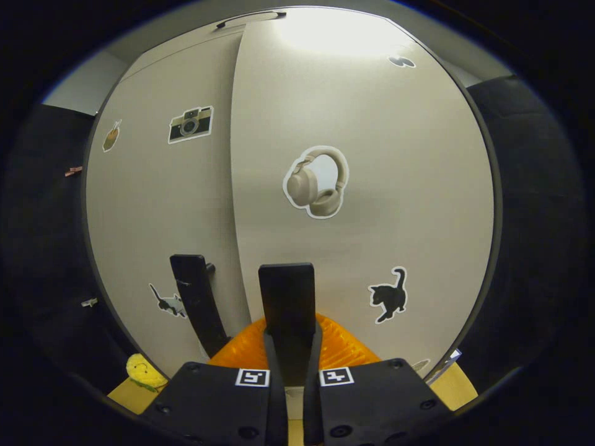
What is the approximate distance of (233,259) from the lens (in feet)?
0.49

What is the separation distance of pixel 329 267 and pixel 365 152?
10.2 cm

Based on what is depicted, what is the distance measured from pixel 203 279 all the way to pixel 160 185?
0.343 ft

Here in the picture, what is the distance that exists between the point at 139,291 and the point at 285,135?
0.24m

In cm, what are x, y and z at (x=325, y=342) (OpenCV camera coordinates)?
(1.6, 7.7, 9.3)

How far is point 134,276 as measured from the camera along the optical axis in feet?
0.53

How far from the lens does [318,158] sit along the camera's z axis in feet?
0.44

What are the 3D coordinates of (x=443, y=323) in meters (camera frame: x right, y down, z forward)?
(0.162, 0.123, 0.145)

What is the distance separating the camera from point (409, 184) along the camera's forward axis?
0.438ft

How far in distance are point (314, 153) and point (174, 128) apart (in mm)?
131

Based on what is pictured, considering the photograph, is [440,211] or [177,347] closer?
[440,211]

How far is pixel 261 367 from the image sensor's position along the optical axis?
0.227ft

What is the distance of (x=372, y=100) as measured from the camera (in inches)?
4.94

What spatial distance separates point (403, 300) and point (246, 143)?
19.7cm

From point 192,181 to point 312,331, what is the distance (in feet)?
0.52

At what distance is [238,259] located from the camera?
5.88 inches

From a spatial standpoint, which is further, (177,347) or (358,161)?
(177,347)

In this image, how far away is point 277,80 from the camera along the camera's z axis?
0.416ft

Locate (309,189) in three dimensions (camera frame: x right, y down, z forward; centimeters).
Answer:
(0.9, -2.7, 13.7)

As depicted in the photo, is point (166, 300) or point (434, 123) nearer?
point (434, 123)

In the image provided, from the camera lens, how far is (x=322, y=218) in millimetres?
139
